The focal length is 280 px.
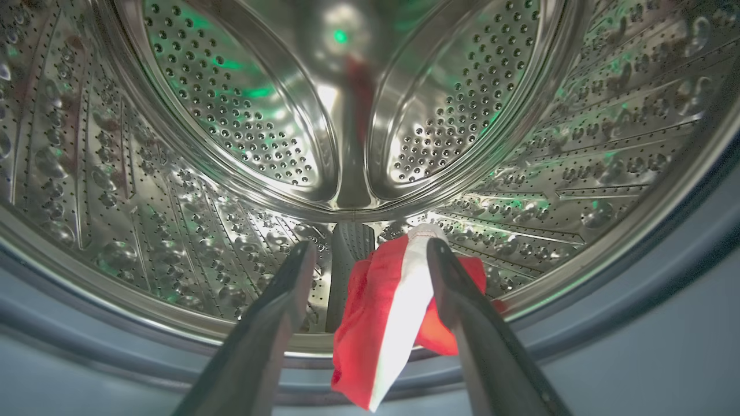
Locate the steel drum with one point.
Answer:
(232, 115)

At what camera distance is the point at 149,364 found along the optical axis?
0.441 feet

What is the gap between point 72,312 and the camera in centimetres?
11.8

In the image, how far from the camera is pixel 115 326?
130mm
